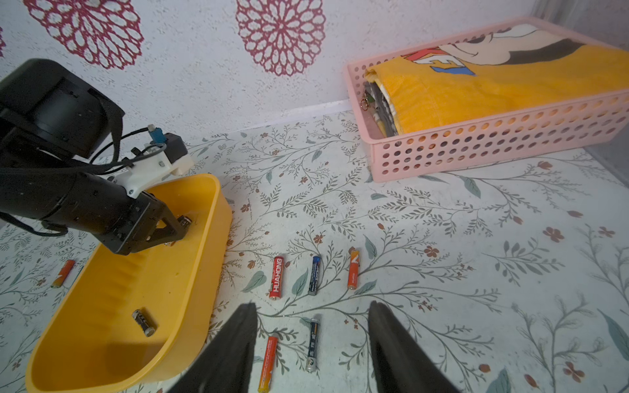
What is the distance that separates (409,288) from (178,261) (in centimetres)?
32.1

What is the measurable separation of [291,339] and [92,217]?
242mm

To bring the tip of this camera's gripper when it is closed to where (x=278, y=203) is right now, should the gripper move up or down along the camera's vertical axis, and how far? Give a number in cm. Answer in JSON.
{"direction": "up", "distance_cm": 3.4}

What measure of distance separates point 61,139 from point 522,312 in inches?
17.46

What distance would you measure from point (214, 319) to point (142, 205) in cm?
15.4

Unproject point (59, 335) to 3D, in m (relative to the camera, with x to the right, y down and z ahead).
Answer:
(-0.274, 0.146, 0.239)

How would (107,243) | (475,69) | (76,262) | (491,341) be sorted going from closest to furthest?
(491,341), (107,243), (475,69), (76,262)

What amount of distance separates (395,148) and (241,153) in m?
0.325

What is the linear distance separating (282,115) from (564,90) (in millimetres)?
467

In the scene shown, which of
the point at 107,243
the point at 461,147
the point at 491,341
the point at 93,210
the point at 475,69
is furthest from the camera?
the point at 475,69

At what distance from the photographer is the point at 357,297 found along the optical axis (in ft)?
0.806

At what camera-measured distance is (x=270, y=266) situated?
294 millimetres

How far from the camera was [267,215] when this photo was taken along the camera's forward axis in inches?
13.84

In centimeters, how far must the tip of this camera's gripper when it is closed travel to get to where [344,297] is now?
17.0

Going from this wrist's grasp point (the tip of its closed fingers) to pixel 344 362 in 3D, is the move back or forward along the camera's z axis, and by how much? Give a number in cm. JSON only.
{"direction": "forward", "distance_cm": 11.8}

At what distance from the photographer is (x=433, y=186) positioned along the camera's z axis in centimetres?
31.5

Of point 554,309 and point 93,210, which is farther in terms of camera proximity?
point 93,210

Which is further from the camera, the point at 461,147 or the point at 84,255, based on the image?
the point at 84,255

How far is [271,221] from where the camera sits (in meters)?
0.342

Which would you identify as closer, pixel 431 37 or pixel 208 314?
pixel 208 314

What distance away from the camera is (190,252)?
1.103ft

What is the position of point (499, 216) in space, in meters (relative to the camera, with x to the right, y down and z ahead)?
(0.229, 0.027, 0.267)

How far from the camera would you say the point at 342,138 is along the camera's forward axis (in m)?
0.432

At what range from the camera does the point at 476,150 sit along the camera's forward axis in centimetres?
29.4

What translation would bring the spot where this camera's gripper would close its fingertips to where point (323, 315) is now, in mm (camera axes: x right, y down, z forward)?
(12, 76, 148)

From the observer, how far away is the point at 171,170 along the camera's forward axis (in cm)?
28.6

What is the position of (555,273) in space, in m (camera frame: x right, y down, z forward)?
(0.244, 0.075, 0.219)
